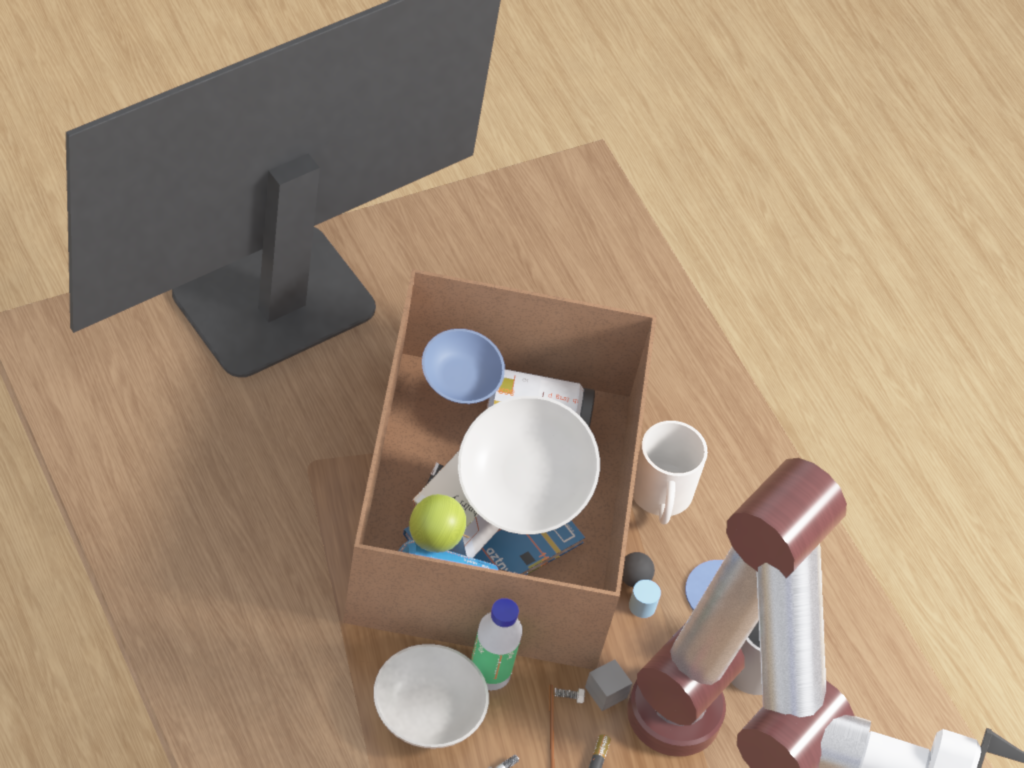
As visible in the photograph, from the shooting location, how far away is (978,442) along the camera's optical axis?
4323 mm

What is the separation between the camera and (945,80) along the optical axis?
4.813 metres

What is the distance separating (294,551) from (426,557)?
0.799 ft

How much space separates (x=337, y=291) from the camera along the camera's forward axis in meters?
3.188

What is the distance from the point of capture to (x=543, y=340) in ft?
10.140

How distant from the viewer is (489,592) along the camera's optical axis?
2.824 metres

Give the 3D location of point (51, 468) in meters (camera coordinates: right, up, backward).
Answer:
(-0.549, -0.101, -2.994)

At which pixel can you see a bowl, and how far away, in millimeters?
(431, 696), 2877 millimeters

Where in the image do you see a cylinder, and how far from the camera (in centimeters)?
[644,598], 295.5 centimeters

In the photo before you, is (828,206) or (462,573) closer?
(462,573)

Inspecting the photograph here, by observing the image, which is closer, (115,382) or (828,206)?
(115,382)

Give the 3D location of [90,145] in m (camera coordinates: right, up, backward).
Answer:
(-0.454, 0.257, -2.702)

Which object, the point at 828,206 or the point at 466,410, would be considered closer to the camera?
the point at 466,410

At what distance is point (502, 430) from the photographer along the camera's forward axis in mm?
2922

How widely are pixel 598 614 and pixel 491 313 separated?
0.434 meters

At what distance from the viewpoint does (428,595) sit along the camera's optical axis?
2847 millimetres

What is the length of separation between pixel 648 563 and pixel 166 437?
602 mm

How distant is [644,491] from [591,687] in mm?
272

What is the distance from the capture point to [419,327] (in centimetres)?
310.4
